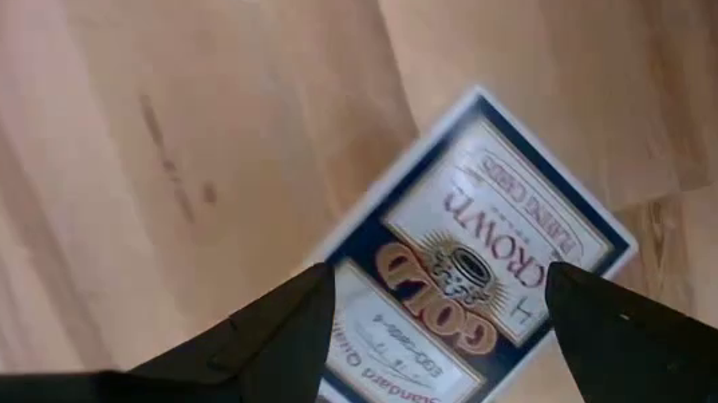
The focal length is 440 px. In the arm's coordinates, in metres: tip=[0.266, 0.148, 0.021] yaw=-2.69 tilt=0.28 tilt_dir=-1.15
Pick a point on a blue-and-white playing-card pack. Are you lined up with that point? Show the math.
Blue-and-white playing-card pack: pixel (477, 275)
Where the gripper would land: (439, 259)
Offset right in the image ≈ 0.013 m
Offset up in the image ≈ -0.005 m
Image right, in the arm's axes = (cos(yaw), sin(yaw)) = (cos(-2.69), sin(-2.69)) = (-0.900, -0.436)
Image up, in the arm's axes = (-sin(yaw), cos(yaw)) = (0.436, -0.900)
Move = offset right × image right + offset up × image up = 0.013 × (-0.900, -0.436) + (-0.005) × (0.436, -0.900) = (-0.014, -0.001) m
Target = tip + move = (0.266, 0.148) + (-0.014, -0.001) = (0.252, 0.147) m
Distance to move = √((-0.014)² + (-0.001)²) = 0.014 m
Lined up (within 0.02 m)? 0.014 < 0.02, so yes
